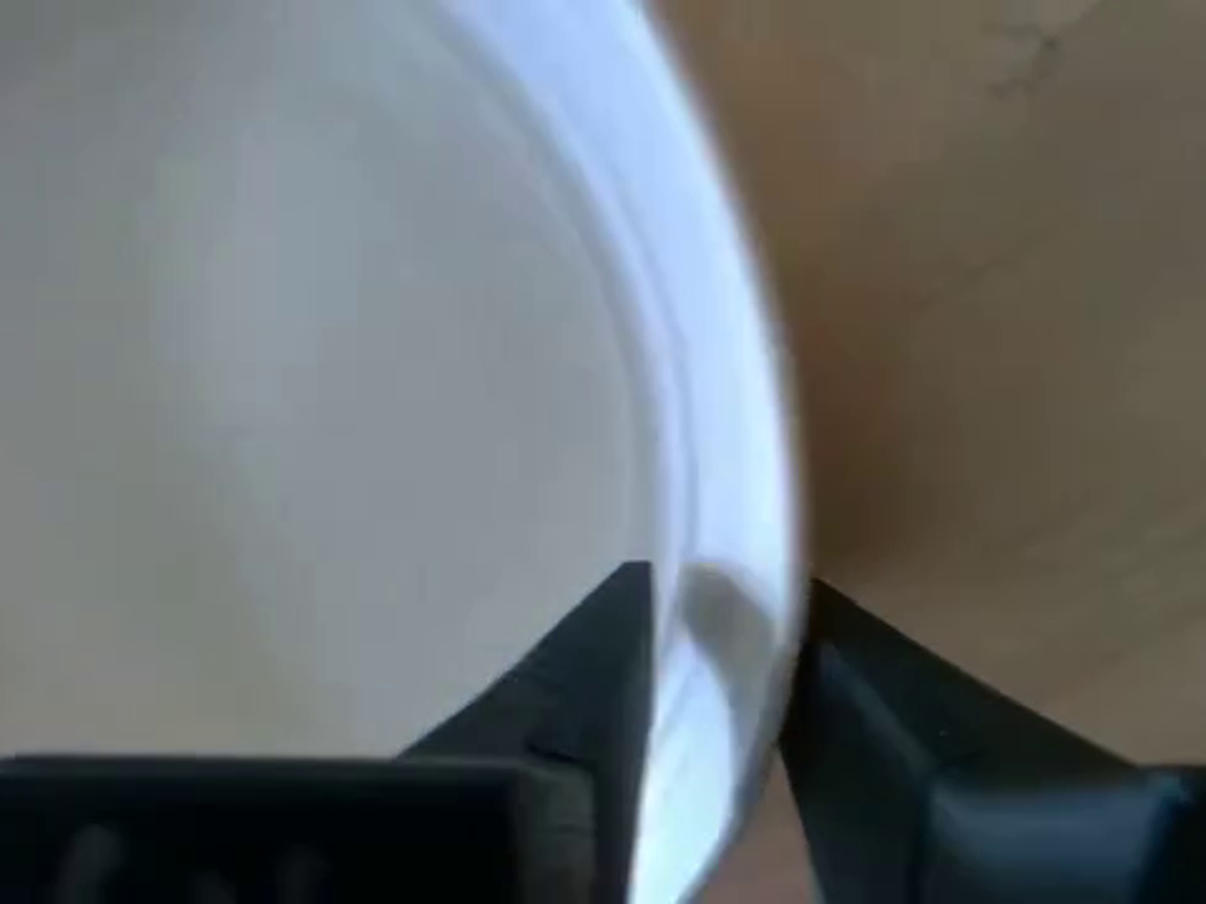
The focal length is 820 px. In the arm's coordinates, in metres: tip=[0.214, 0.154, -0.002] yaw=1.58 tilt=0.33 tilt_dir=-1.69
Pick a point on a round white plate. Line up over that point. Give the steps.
Round white plate: at (305, 340)
Going straight down, the gripper lands at: (718, 600)
Gap right in the picture ≈ -0.070 m
Gap up in the picture ≈ 0.031 m
Picture right, in the arm's axes = (cos(yaw), sin(yaw)) = (cos(1.58), sin(1.58)) = (-0.009, 1.000)
Picture up, in the arm's axes = (-sin(yaw), cos(yaw)) = (-1.000, -0.009)
Move = gap right × picture right + gap up × picture up = -0.070 × (-0.009, 1.000) + 0.031 × (-1.000, -0.009) = (-0.030, -0.070) m
Target = tip + move = (0.214, 0.154) + (-0.030, -0.070) = (0.184, 0.084) m
Distance to move = √((-0.030)² + (-0.070)²) = 0.076 m
Lined up already (within 0.02 m)? 0.076 ≥ 0.02, so no
